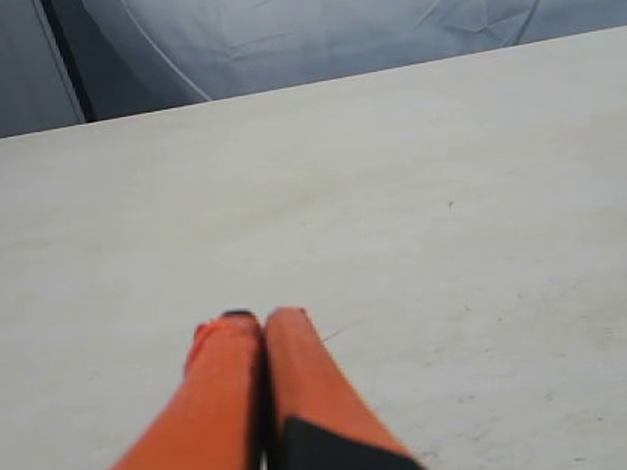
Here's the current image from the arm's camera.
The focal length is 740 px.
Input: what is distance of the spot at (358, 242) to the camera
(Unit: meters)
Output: Looks like 0.489 m.
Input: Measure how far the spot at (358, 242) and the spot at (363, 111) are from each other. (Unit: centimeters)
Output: Looks like 20.1 cm.
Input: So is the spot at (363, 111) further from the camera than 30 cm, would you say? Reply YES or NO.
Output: YES.
